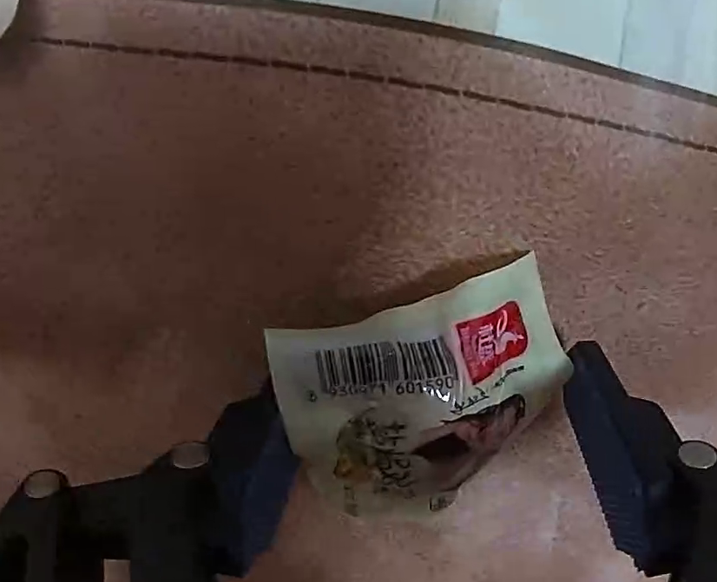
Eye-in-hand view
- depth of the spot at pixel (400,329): 3.7 inches
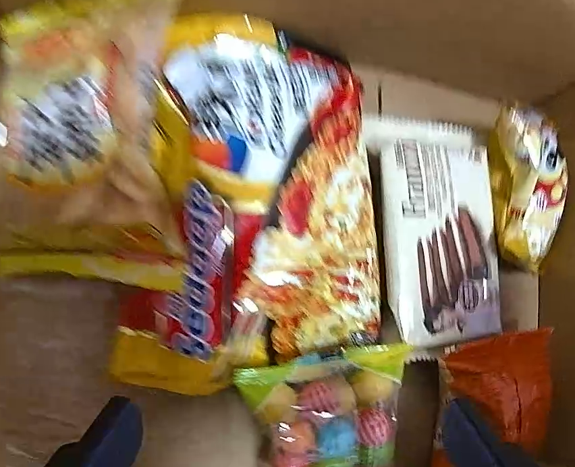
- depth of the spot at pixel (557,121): 8.8 inches
